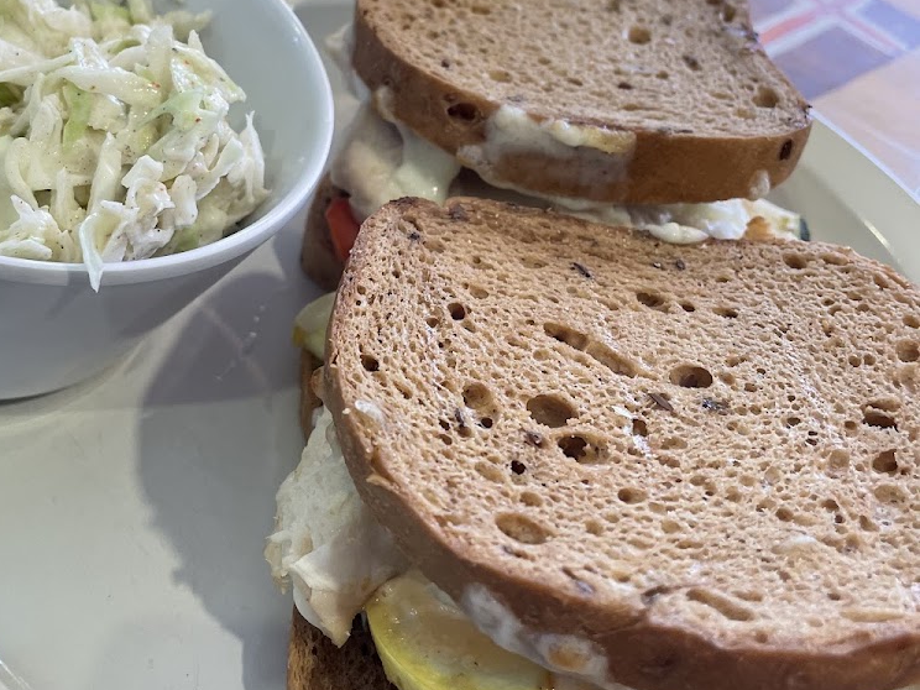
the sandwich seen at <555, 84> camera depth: 0.378 meters
